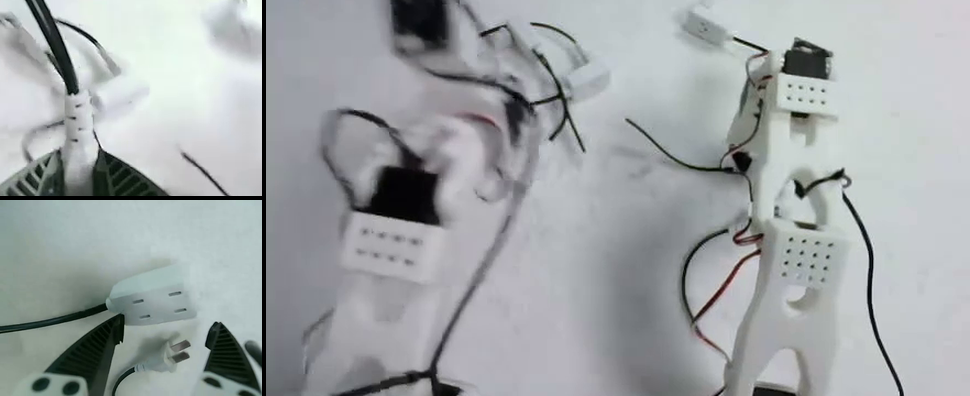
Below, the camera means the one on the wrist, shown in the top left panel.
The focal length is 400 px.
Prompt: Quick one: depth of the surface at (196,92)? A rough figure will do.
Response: About 38 cm.

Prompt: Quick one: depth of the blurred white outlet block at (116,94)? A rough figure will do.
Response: About 34 cm.

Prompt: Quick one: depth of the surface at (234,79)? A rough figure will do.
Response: About 41 cm.

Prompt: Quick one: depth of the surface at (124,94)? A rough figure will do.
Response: About 34 cm.

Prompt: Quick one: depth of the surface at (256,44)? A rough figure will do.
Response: About 42 cm.

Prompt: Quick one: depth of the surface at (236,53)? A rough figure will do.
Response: About 42 cm.

